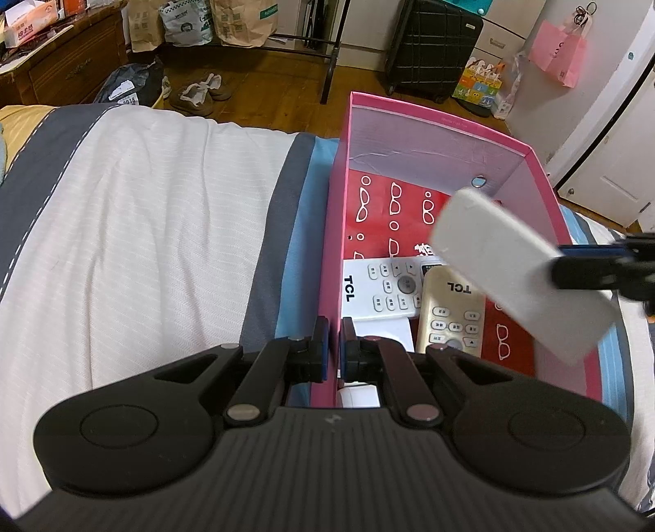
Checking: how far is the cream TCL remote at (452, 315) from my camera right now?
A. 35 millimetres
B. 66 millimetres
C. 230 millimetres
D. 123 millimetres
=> C
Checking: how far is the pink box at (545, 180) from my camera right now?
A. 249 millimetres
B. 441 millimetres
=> A
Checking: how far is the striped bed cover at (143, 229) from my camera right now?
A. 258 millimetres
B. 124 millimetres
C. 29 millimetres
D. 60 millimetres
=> A
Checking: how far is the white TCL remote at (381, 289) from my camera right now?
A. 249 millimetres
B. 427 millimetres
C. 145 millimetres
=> A
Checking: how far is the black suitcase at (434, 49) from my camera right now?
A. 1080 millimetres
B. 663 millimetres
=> A
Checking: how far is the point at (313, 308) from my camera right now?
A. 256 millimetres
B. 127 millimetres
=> A
